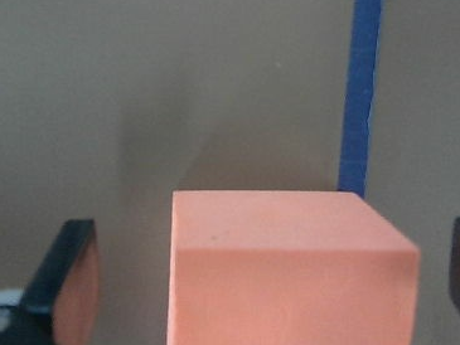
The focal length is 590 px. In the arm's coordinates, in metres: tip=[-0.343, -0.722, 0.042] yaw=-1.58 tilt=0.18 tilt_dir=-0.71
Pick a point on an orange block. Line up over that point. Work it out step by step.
Orange block: at (293, 283)
Where the gripper would land: (272, 235)
Error right in the picture ~ 0.002 m
Error up in the picture ~ -0.006 m
Picture right, in the arm's axes = (cos(yaw), sin(yaw)) = (cos(-1.58), sin(-1.58)) = (-0.009, -1.000)
Picture up, in the arm's axes = (-sin(yaw), cos(yaw)) = (1.000, -0.009)
Move = error right * picture right + error up * picture up = 0.002 * (-0.009, -1.000) + (-0.006) * (1.000, -0.009) = (-0.006, -0.002) m
New position = tip + move = (-0.343, -0.722) + (-0.006, -0.002) = (-0.349, -0.724) m
Distance to move = sqrt((-0.006)**2 + (-0.002)**2) = 0.006 m
Lined up before the move (within 0.02 m)? 0.006 < 0.02, so yes
